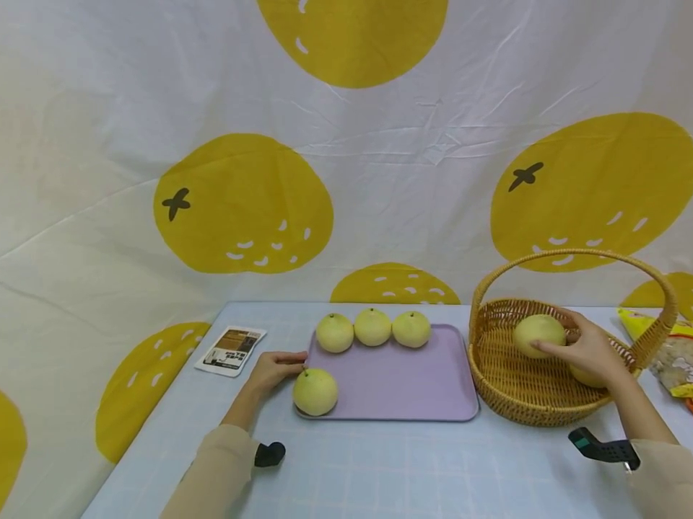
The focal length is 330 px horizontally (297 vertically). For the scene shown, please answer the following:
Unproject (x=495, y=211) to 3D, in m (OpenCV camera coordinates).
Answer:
(0.272, -0.097, 0.593)

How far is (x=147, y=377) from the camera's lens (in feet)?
1.98

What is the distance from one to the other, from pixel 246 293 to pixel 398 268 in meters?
0.37

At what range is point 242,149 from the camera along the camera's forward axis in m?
0.58

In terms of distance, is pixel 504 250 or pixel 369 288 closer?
pixel 504 250

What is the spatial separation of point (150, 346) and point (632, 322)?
35.16 inches

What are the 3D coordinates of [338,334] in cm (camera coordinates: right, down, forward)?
(-1.4, 16.0, 63.9)

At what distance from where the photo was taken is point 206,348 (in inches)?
27.90

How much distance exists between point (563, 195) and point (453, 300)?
12.59 inches

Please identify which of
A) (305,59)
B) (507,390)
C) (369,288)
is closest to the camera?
(305,59)

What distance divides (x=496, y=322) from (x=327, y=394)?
373 mm

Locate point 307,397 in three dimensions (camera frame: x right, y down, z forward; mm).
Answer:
(-60, 242, 530)

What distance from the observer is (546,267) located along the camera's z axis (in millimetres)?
649

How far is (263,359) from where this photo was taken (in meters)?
0.60

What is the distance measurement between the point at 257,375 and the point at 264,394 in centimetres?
3.6

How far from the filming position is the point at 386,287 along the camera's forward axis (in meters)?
0.75

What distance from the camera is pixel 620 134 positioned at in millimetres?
493

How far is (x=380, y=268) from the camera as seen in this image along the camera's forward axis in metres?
0.73

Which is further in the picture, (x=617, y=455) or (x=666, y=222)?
(x=666, y=222)

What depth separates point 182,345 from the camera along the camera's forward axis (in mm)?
688

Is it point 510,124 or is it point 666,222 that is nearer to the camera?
point 510,124

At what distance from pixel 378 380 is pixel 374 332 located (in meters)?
0.10

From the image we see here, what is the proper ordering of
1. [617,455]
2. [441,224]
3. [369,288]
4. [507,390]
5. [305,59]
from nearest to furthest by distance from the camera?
[617,455]
[305,59]
[507,390]
[441,224]
[369,288]
